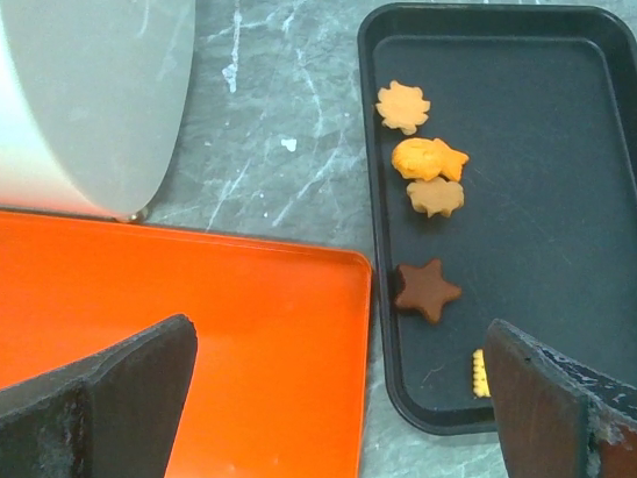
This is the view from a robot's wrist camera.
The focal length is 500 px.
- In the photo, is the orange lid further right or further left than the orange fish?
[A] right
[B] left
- [B] left
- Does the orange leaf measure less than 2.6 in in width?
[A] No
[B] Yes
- [B] Yes
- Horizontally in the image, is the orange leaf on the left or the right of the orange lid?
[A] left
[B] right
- [B] right
